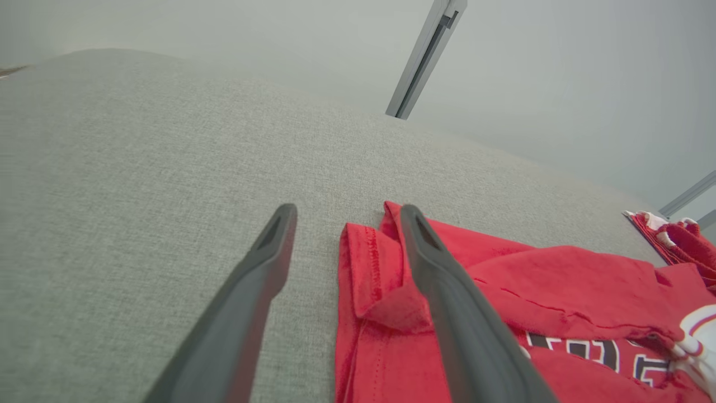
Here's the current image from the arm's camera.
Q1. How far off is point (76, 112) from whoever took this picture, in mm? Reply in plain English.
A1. The camera sees point (76, 112) at a depth of 225 millimeters.

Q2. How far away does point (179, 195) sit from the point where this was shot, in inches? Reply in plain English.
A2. The camera is separated from point (179, 195) by 7.5 inches.

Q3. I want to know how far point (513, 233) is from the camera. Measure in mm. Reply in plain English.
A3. The camera sees point (513, 233) at a depth of 272 millimeters.

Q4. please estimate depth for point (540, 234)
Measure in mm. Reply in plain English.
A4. In camera coordinates, point (540, 234) has a depth of 286 millimeters.

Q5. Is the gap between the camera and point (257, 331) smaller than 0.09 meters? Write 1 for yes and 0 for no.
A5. 1

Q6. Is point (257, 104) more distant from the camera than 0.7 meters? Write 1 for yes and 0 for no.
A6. 0

